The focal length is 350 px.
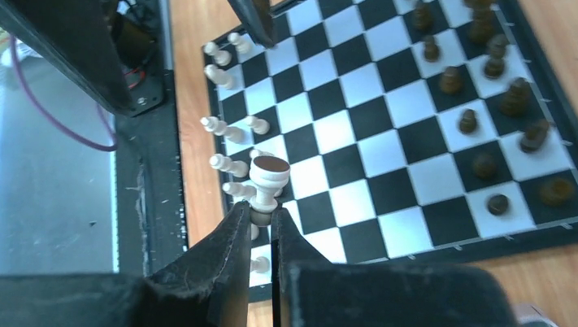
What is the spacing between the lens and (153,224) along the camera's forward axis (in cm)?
44.9

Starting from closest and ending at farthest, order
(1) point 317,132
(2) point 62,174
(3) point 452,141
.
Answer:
(3) point 452,141
(1) point 317,132
(2) point 62,174

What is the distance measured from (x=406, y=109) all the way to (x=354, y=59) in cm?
7.4

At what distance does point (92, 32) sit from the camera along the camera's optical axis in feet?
0.517

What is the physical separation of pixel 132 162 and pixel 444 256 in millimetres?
410

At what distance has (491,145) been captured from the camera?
0.914 ft

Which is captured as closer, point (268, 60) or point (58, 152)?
point (268, 60)

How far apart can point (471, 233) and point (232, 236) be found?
23.2 centimetres

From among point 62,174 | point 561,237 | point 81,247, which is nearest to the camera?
point 561,237

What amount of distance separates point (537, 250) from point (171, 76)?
45.9 cm

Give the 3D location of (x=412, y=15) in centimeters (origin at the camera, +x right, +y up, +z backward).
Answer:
(11.5, 13.7, -33.0)

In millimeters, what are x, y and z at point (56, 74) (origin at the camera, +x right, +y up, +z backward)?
(-436, 167, -635)

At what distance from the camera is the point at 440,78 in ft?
1.005

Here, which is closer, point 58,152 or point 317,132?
point 317,132

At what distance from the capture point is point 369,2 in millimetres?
354

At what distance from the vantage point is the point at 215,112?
41.5 cm

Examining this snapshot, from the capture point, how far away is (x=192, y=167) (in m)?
0.440

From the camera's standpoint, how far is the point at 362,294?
0.032m

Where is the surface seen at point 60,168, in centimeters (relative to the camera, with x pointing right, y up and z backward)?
(-38.2, -0.9, -56.5)

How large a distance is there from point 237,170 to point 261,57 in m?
0.135

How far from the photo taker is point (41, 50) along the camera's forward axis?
13.7 cm

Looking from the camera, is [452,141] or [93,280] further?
[452,141]

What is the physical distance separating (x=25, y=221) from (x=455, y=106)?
0.674 meters
